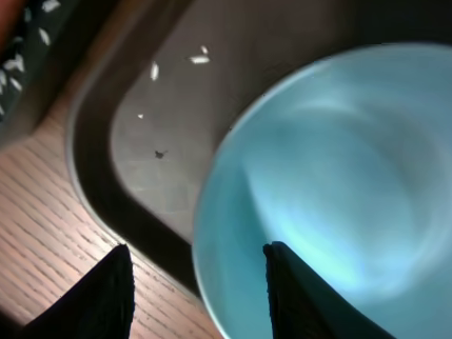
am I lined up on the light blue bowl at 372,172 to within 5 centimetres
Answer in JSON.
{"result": false}
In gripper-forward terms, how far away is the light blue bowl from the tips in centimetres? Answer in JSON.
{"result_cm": 4.9}
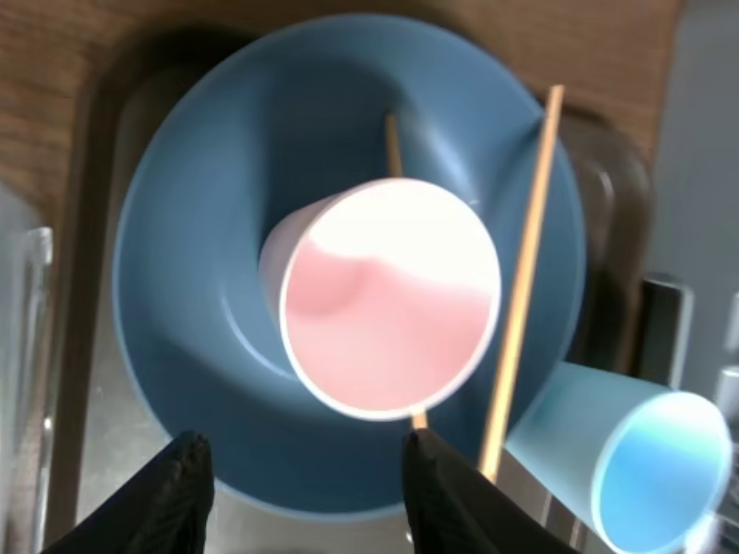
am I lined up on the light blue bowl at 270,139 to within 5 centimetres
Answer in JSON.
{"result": true}
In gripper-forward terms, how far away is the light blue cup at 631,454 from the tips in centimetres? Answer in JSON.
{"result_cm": 11.4}
